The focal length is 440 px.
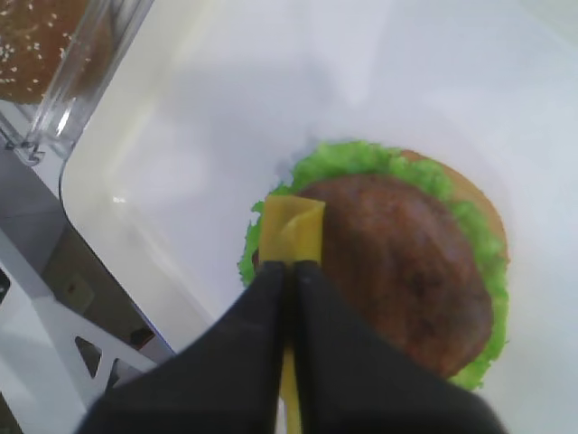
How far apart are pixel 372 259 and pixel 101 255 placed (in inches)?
6.53

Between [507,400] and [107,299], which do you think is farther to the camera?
[107,299]

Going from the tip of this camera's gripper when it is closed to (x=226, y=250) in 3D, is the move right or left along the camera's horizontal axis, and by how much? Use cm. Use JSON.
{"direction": "left", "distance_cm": 3.6}

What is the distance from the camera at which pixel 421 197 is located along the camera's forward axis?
6.23 inches

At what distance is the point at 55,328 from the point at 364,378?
44.6cm

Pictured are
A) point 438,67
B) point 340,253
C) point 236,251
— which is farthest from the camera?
point 236,251

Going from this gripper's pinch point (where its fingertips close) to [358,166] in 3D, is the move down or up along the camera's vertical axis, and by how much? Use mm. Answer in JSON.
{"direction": "up", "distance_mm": 41}

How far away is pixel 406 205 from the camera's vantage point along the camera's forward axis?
6.19 inches

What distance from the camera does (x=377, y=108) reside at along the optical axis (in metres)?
0.204

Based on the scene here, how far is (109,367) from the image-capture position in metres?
0.503

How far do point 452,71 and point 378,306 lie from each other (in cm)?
10.4

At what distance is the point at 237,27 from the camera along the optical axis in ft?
0.762

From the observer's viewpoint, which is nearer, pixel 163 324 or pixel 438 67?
pixel 438 67

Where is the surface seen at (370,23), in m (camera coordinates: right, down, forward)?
(0.036, -0.082, 0.202)

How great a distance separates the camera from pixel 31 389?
0.462 metres

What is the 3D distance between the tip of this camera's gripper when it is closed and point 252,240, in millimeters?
93

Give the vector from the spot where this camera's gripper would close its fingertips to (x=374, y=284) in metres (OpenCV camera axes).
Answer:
(0.032, 0.006, 0.045)

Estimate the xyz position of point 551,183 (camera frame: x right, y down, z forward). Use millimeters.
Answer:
(103, -8, 177)

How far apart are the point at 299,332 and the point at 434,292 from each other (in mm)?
75

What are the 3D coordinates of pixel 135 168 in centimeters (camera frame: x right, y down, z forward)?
(-9.5, -2.1, 26.9)

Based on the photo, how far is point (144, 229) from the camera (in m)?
0.270

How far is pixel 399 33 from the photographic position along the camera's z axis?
0.197 metres

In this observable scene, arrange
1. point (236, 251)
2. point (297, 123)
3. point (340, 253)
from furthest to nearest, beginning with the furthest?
point (236, 251) > point (297, 123) > point (340, 253)

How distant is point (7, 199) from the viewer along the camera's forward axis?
4.213ft

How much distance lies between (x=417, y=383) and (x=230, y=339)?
0.105ft

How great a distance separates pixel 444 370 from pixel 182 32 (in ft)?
0.681

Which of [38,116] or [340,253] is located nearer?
[340,253]
